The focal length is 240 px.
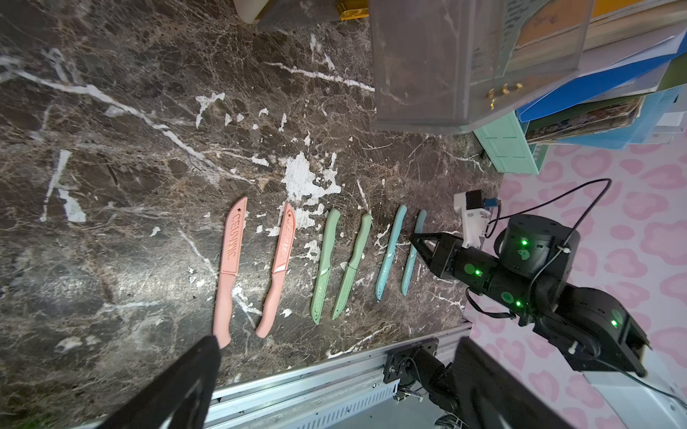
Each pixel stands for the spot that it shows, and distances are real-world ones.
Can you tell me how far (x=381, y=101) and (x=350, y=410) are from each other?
53.7 cm

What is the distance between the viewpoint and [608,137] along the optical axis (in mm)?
401

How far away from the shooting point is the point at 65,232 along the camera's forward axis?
0.198 m

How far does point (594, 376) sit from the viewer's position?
10.04 inches

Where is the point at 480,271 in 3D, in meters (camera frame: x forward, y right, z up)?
(0.352, 0.213, -0.079)

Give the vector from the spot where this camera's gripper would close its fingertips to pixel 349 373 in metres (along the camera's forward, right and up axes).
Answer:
(0.354, 0.026, -0.229)

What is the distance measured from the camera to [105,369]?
0.232 meters

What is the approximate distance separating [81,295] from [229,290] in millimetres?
123

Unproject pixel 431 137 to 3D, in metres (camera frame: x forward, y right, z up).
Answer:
(0.455, 0.182, 0.135)

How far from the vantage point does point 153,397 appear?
0.212 feet

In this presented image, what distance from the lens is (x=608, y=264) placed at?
587 millimetres

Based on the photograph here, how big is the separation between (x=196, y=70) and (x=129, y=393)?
1.027 feet

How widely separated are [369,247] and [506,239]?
0.639 ft

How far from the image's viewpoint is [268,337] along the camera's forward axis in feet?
1.087

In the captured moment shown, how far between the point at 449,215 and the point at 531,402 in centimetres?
53.0

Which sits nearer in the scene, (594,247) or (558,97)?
(558,97)

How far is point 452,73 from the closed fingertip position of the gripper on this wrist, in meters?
0.123

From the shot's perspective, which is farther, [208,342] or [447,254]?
[447,254]

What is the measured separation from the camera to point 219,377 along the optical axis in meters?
0.302

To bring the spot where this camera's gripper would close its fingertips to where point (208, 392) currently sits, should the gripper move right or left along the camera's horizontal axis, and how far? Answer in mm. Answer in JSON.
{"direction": "left", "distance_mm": 46}

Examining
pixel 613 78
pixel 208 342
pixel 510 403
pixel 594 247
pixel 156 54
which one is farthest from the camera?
pixel 594 247

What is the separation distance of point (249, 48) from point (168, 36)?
71 millimetres

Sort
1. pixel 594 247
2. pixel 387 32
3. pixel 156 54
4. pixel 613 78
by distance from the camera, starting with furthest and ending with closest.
pixel 594 247, pixel 613 78, pixel 156 54, pixel 387 32

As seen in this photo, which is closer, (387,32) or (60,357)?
(387,32)

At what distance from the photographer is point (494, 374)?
0.073m

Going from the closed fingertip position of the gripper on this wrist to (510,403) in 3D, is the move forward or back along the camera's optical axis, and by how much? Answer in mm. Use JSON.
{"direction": "back", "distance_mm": 29}

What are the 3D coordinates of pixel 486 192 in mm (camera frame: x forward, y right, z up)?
(637, 400, 53)
